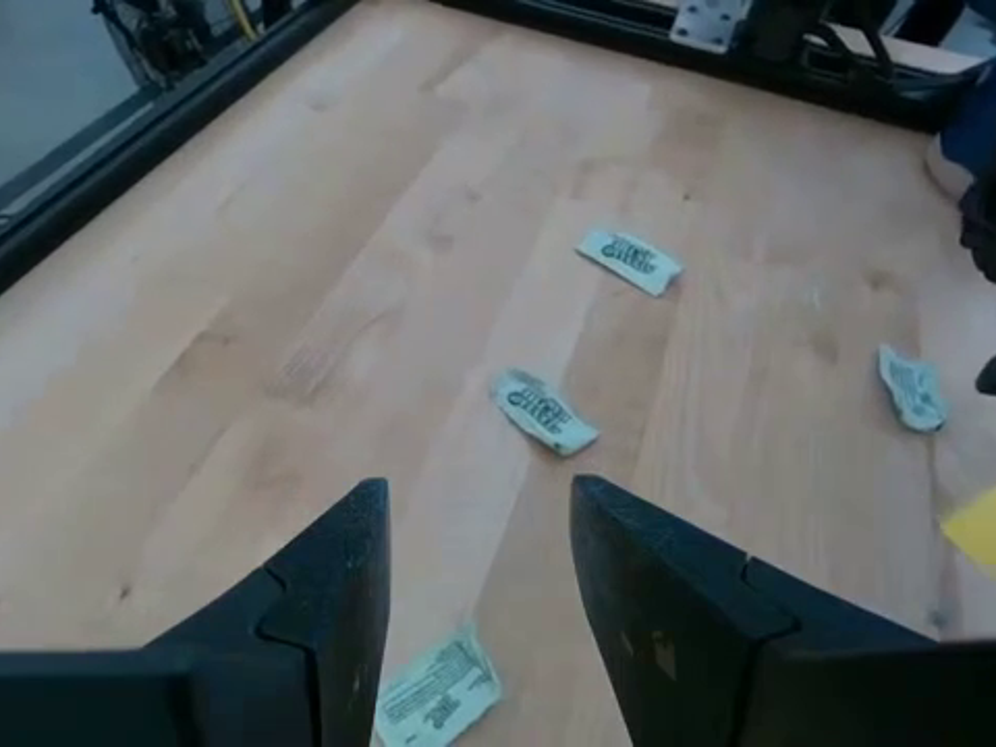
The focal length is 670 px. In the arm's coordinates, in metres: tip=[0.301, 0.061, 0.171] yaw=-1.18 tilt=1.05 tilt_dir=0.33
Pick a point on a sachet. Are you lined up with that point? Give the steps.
Sachet: at (440, 687)
Going straight down, the gripper lands at: (395, 745)
Offset right in the picture ≈ 0.018 m
Offset up in the picture ≈ 0.020 m
Picture right, in the arm's axes = (cos(yaw), sin(yaw)) = (cos(-1.18), sin(-1.18)) = (0.381, -0.925)
Picture up, in the arm's axes = (-sin(yaw), cos(yaw)) = (0.925, 0.381)
Move = offset right × picture right + offset up × picture up = 0.018 × (0.381, -0.925) + 0.020 × (0.925, 0.381) = (0.025, -0.009) m
Goal = tip + move = (0.301, 0.061) + (0.025, -0.009) = (0.326, 0.052) m
Length of the move = √(0.025² + (-0.009)²) = 0.027 m
Lined up (within 0.02 m)? 0.027 ≥ 0.02, so no
